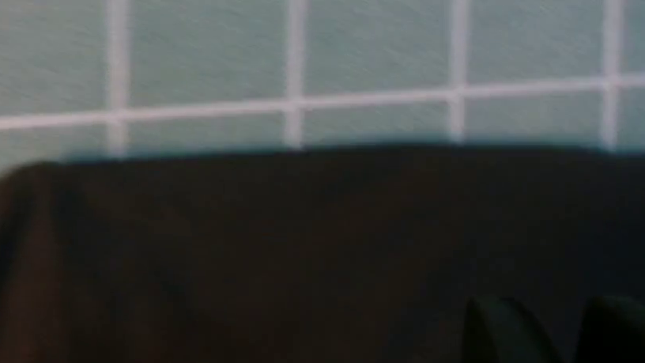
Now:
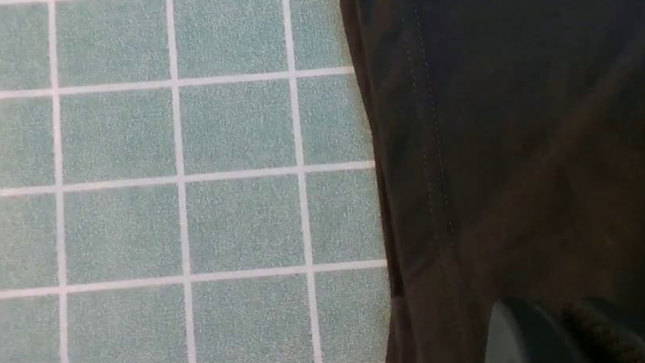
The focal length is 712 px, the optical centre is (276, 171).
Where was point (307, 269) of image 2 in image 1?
out of view
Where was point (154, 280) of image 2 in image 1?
out of view
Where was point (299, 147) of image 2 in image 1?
out of view
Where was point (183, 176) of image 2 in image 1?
out of view
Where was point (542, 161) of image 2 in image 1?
out of view
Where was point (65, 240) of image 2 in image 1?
out of view
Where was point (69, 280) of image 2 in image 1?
out of view
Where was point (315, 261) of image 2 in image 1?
out of view
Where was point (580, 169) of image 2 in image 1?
out of view
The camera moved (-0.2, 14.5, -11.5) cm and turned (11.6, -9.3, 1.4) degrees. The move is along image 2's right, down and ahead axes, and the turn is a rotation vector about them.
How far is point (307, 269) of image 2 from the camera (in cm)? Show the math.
Match in image 1: out of view, so can't triangulate
Depth by eye ≈ 28.4 cm
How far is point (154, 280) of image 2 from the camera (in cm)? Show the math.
Match in image 1: out of view, so can't triangulate
Depth by eye ≈ 28.3 cm
